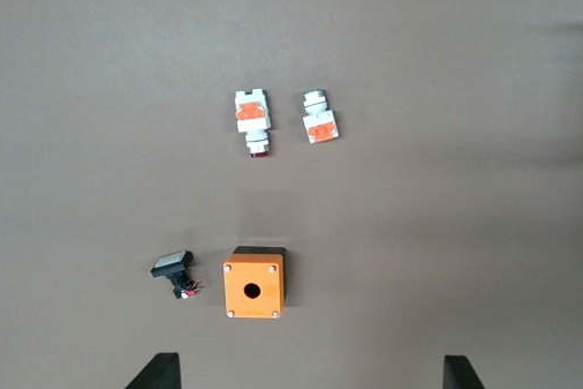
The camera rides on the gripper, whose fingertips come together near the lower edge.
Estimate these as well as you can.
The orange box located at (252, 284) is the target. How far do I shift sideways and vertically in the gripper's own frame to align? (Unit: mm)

Shift 105 mm left and 71 mm down.

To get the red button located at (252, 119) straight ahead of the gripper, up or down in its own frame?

Move up.

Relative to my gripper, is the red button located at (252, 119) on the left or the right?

For the red button located at (252, 119), it's left.

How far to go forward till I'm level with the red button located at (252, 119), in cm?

Close to 40.3 cm.

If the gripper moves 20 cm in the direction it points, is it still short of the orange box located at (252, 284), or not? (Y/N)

Y

